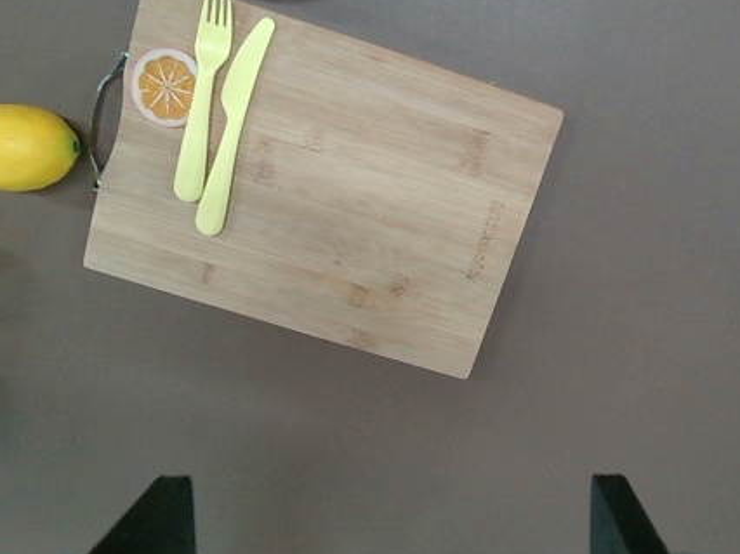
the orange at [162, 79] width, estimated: 5 cm
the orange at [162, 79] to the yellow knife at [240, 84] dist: 6 cm
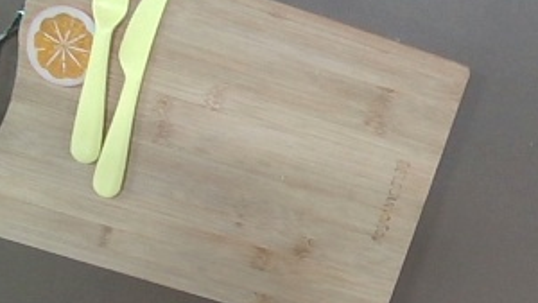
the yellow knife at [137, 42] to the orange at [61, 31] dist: 5 cm
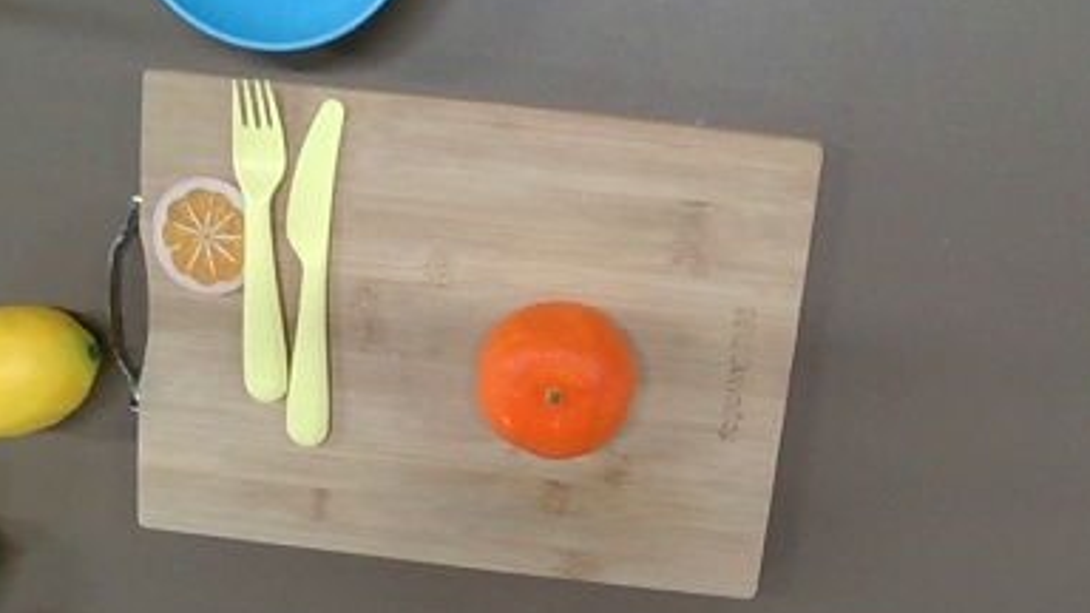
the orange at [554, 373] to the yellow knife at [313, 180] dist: 16 cm
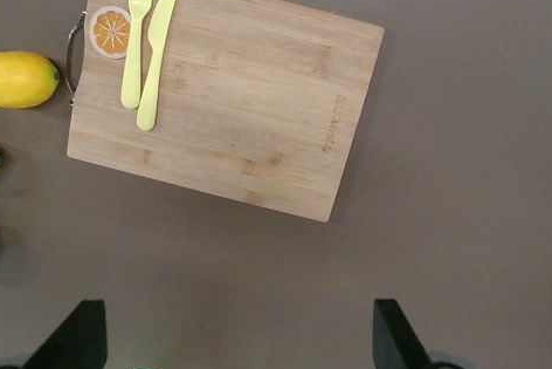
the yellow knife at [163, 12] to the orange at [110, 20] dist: 6 cm
